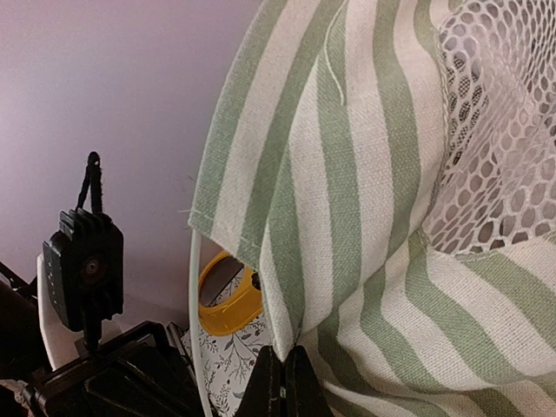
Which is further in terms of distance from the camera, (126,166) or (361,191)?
(126,166)

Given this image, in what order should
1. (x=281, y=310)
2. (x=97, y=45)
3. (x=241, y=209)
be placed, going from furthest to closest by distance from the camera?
(x=97, y=45)
(x=241, y=209)
(x=281, y=310)

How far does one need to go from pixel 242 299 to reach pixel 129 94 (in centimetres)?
45.7

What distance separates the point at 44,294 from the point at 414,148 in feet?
0.577

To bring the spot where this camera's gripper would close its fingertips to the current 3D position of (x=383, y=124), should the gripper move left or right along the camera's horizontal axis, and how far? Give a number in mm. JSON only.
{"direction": "right", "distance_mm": 38}

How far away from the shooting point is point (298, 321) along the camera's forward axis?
0.317 feet

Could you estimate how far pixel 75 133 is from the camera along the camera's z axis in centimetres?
47.3

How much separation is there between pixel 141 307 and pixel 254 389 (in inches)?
26.11

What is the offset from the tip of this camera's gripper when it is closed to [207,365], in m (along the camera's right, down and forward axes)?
(-0.138, 0.247, 0.401)

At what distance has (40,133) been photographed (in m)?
0.434

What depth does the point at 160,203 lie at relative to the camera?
59.9 centimetres

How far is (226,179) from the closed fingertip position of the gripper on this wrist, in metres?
0.070

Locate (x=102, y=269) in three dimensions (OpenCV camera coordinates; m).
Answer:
(-0.082, 0.029, 0.118)

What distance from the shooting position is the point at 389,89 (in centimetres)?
10.5

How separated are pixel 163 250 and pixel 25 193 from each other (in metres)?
0.332

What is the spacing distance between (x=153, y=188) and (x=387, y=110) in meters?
0.569

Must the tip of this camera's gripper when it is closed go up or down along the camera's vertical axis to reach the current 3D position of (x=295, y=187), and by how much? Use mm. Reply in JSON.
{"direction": "up", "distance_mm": 59}

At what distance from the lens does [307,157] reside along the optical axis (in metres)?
0.106

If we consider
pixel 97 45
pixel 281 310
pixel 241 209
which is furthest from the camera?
pixel 97 45

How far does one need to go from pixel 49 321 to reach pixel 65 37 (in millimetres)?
576

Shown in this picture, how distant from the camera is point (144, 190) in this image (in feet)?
1.889

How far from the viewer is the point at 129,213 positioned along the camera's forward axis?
56.6 centimetres

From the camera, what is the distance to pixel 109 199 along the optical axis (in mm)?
539

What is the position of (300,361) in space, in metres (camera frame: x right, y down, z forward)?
(0.006, 0.046, 0.079)

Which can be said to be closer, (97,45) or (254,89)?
(254,89)

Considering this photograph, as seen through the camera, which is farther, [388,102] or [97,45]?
[97,45]

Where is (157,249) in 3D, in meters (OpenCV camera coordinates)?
(-0.270, 0.095, 0.616)
